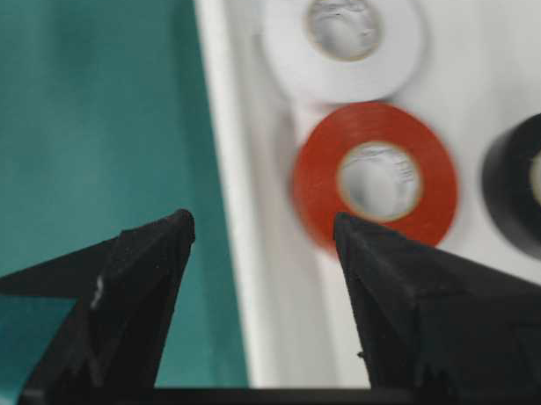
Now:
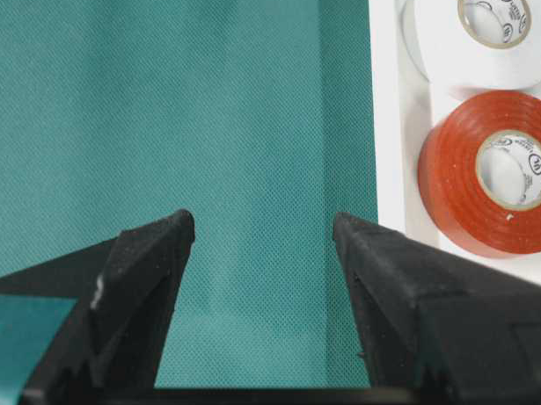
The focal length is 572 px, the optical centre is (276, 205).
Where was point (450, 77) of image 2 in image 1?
[311, 94]
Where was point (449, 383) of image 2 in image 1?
on the gripper
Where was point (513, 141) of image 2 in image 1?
[378, 152]
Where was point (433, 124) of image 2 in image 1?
[298, 143]
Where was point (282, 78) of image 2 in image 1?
[138, 115]
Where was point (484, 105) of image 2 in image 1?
[344, 119]
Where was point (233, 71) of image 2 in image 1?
[85, 114]
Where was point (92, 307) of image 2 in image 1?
on the gripper
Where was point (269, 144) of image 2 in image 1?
[130, 185]
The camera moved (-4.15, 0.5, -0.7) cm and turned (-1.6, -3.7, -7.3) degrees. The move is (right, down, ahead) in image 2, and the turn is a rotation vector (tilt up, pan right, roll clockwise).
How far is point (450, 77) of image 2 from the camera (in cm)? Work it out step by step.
Match in image 1: (311, 94)
Lens distortion: small
Without the rotation = (311, 94) rotated by (1.6, 3.7, 7.3) degrees = (364, 84)
Parallax in x = 364 - 450 = -86 px
Pixels from centre = 364 - 276 = 88 px
Depth = (focal length * move right - pixels from centre * move ahead) / parallax = (572 * (-4.15) - 88 * (-0.7)) / (-86) = (-2373.8 - (-61.6)) / (-86) = -2312.2 / (-86) = 26.9 cm
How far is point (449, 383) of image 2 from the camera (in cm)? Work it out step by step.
Match in image 1: it moves with the camera, so can't triangulate
Depth: about 8.1 cm
